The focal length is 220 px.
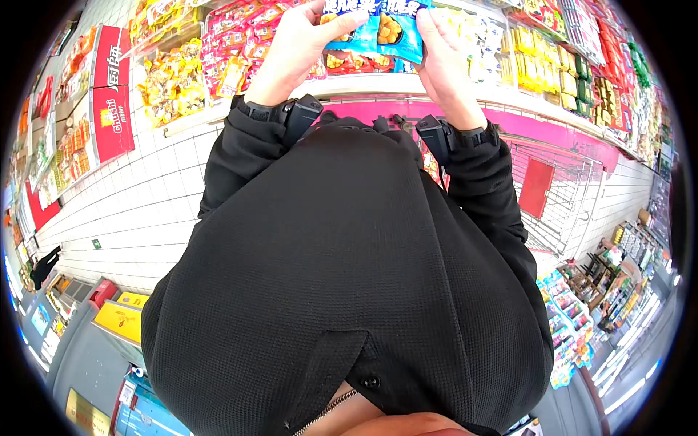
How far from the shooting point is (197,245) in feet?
0.51

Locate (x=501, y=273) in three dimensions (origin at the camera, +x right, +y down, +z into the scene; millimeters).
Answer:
(152, 53, 174)

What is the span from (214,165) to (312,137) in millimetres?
142

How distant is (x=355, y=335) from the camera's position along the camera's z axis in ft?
0.41

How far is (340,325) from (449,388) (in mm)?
85

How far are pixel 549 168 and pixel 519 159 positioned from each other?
177mm

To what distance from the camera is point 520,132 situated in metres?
1.28

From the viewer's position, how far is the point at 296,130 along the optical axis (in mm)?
249

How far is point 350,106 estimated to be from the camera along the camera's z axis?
1193mm

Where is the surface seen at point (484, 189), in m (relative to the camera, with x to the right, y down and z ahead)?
(0.179, -0.038, 0.245)

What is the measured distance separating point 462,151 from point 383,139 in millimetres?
119

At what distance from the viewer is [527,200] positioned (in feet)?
2.70

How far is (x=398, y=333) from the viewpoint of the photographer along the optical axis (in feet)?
0.41

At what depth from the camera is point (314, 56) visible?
6.82 inches

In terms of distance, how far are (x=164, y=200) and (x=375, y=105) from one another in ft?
5.84

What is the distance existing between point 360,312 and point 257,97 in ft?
0.73

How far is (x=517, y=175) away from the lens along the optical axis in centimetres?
87.2

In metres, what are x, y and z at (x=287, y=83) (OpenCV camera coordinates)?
(-0.061, -0.144, 0.199)
